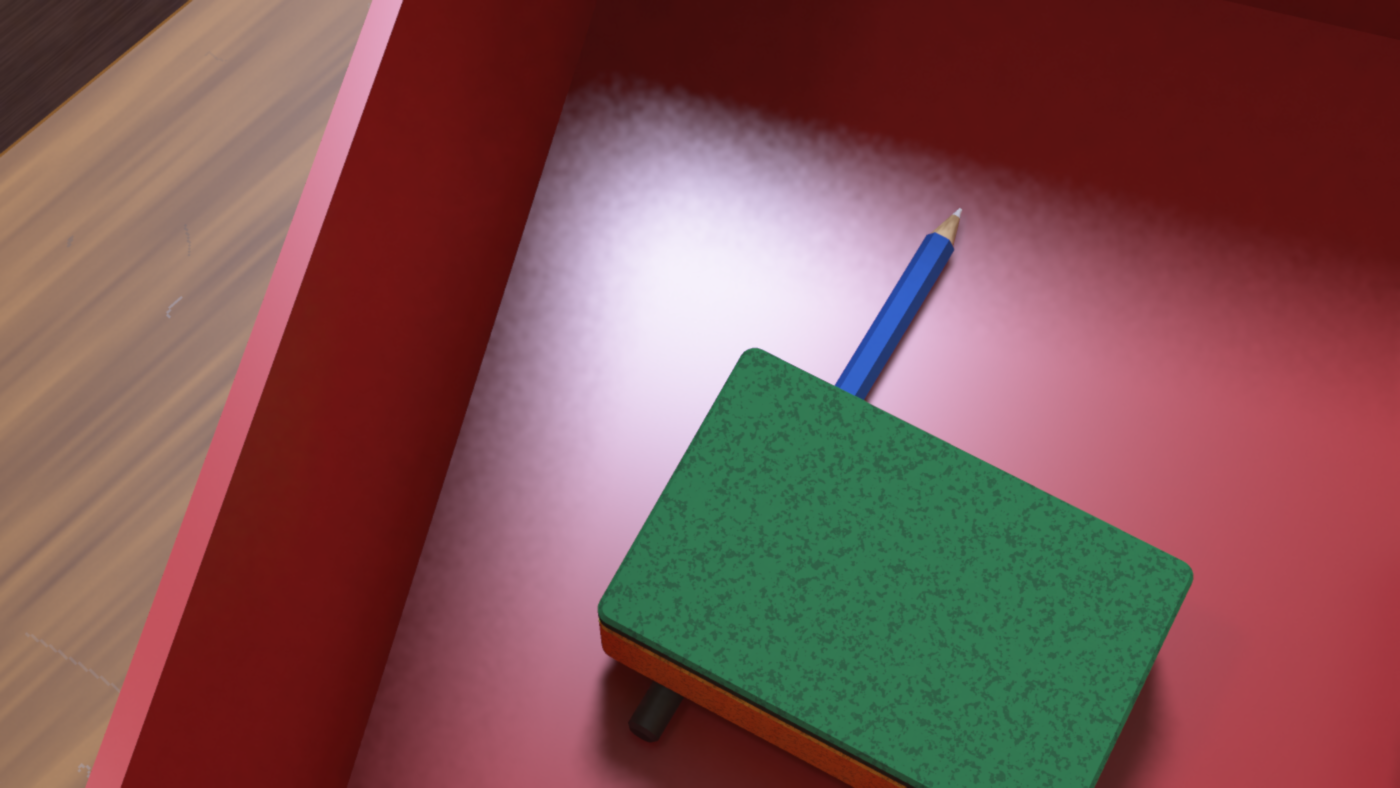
The photo places the sponge seen at x=886, y=596 at a depth of 46.4 cm.
How much farther the spot at pixel x=10, y=44 is than the spot at pixel x=1301, y=223 from the camera: 49.0 cm.
Relative to the camera, the spot at pixel x=55, y=528 sits at a depth of 50.9 cm.
The camera depth at the spot at pixel x=1036, y=702 is 45.6 cm.
The distance between the lens and the spot at pixel x=1330, y=705 is 49.8 cm.
The sponge seen at x=886, y=596 lies at a distance from the spot at pixel x=1294, y=399 of about 12.5 cm.
The straight-line distance between the spot at pixel x=1036, y=702 and the spot at pixel x=10, y=44 is 72.8 cm.
